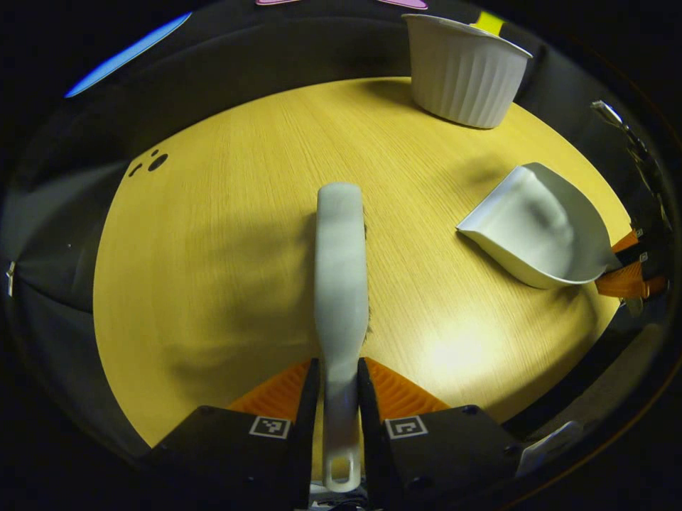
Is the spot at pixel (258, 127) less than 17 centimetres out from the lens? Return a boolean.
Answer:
False
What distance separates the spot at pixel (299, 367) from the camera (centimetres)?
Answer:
11.9 centimetres.
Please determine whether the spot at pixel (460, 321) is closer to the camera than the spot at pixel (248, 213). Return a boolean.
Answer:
True
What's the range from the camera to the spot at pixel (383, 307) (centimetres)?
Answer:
17.9 centimetres.
